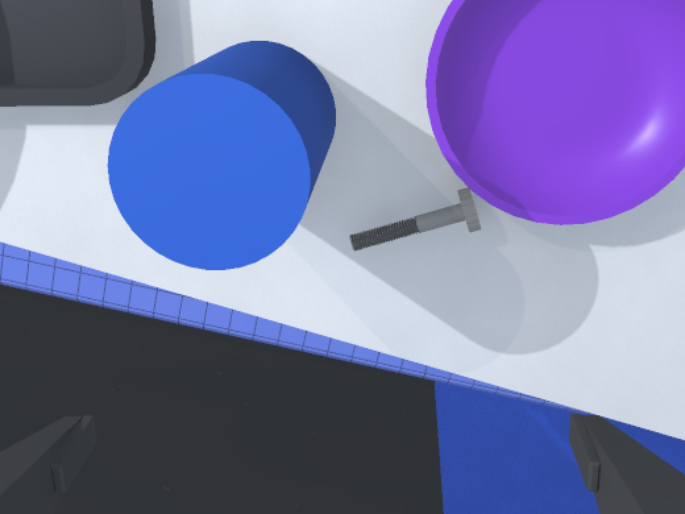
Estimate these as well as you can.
the cylinder located at x=223, y=156 → the bowl located at x=573, y=77 length (meters):
0.121
the spot at x=634, y=374 distance from viewpoint (meters):
0.292
3D dist the spot at x=634, y=374 to the bolt located at x=422, y=223 (meters):
0.098
